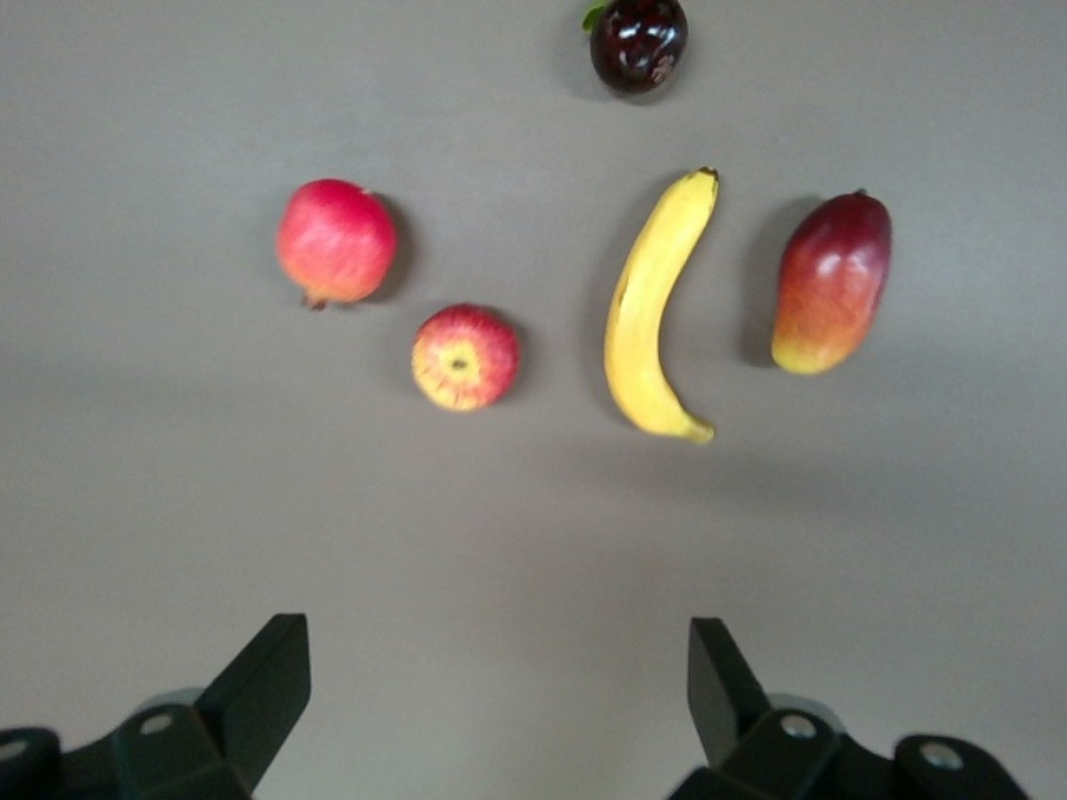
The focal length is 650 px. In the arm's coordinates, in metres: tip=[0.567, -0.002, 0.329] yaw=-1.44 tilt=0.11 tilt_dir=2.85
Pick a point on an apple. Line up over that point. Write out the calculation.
Apple: pixel (464, 354)
Spot straight below the gripper: (544, 407)
Gap right in the picture ≈ -0.049 m
Gap up in the picture ≈ 0.048 m
Picture right, in the arm's axes = (cos(yaw), sin(yaw)) = (cos(-1.44), sin(-1.44)) = (0.130, -0.991)
Picture up, in the arm's axes = (-sin(yaw), cos(yaw)) = (0.991, 0.130)
Move = gap right × picture right + gap up × picture up = -0.049 × (0.130, -0.991) + 0.048 × (0.991, 0.130) = (0.041, 0.055) m
New position = tip + move = (0.567, -0.002) + (0.041, 0.055) = (0.608, 0.053) m
Distance to move = √(0.041² + 0.055²) = 0.069 m
Already lined up (within 0.02 m)? 0.069 ≥ 0.02, so no
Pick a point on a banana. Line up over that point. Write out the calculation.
Banana: pixel (642, 392)
Spot straight below the gripper: (544, 407)
Gap right in the picture ≈ 0.071 m
Gap up in the picture ≈ 0.017 m
Picture right, in the arm's axes = (cos(yaw), sin(yaw)) = (cos(-1.44), sin(-1.44)) = (0.130, -0.991)
Picture up, in the arm's axes = (-sin(yaw), cos(yaw)) = (0.991, 0.130)
Move = gap right × picture right + gap up × picture up = 0.071 × (0.130, -0.991) + 0.017 × (0.991, 0.130) = (0.026, -0.068) m
New position = tip + move = (0.567, -0.002) + (0.026, -0.068) = (0.593, -0.070) m
Distance to move = √(0.026² + (-0.068)²) = 0.073 m
Already lined up (within 0.02 m)? 0.073 ≥ 0.02, so no
